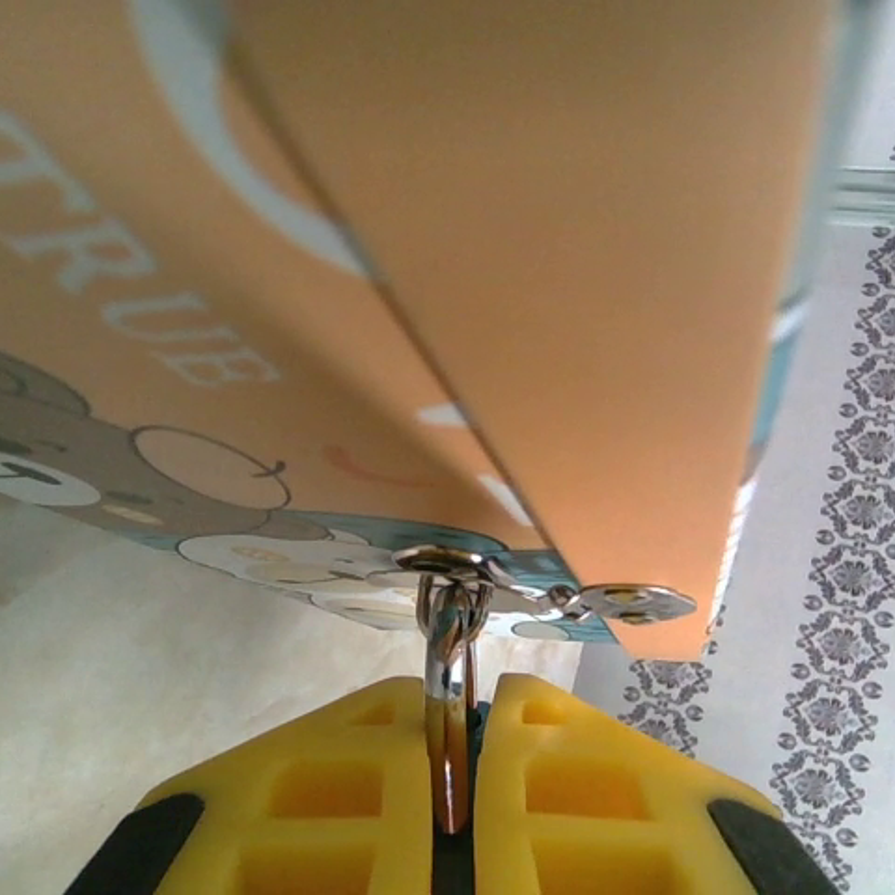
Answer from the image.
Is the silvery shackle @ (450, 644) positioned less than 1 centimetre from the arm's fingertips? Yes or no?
No
